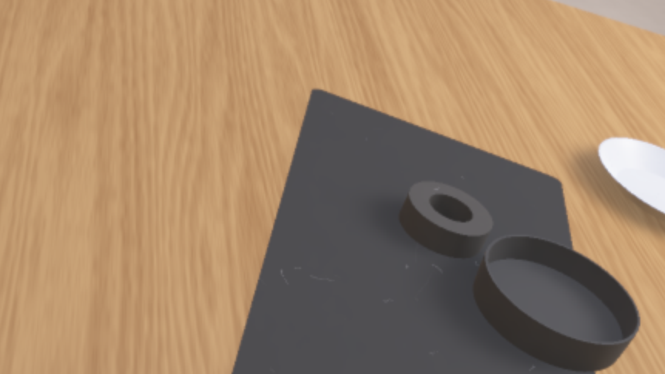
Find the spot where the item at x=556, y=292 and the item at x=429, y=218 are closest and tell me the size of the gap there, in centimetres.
1.1 centimetres

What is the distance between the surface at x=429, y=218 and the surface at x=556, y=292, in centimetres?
9.7 centimetres

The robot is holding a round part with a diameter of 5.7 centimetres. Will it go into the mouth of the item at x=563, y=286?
yep

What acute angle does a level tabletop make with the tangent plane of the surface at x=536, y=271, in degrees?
1 deg

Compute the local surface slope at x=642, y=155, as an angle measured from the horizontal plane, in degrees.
34 deg

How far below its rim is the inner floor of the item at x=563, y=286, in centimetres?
1.8 centimetres

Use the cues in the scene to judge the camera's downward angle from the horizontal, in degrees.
29 deg

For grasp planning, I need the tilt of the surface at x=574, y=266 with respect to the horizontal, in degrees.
86 deg

